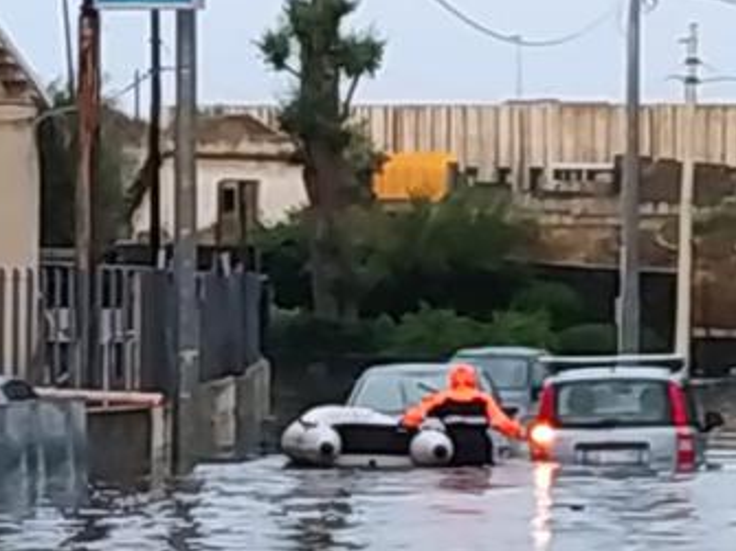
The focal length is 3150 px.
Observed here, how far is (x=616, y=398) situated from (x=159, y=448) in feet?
26.9

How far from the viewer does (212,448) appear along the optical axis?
4198 cm

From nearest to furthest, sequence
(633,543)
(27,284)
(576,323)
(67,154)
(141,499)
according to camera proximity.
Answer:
(633,543) → (141,499) → (27,284) → (67,154) → (576,323)

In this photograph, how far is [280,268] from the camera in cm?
7877

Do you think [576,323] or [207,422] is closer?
[207,422]

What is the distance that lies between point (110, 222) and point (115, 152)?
514 centimetres

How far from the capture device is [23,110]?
158 ft

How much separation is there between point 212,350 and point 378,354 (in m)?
22.3

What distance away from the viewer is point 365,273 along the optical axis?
7510 centimetres

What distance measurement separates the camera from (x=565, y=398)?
3056 centimetres

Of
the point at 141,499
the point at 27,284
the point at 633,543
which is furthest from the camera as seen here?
the point at 27,284

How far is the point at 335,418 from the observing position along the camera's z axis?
33739mm

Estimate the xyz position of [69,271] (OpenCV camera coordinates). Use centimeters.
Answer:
(-396, -6, 4179)

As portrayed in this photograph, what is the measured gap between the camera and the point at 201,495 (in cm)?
2966

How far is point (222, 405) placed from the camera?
4827cm

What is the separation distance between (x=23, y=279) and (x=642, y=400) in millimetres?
9942

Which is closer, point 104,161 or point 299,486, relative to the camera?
point 299,486

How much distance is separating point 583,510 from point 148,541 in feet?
13.4

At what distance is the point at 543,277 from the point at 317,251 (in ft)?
32.8

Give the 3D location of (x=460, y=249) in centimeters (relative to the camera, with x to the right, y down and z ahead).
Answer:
(230, -66, 7863)

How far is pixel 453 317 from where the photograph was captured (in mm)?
75033

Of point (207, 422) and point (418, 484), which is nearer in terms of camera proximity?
point (418, 484)

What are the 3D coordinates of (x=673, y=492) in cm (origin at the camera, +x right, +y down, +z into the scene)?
(272, 194, 2796)
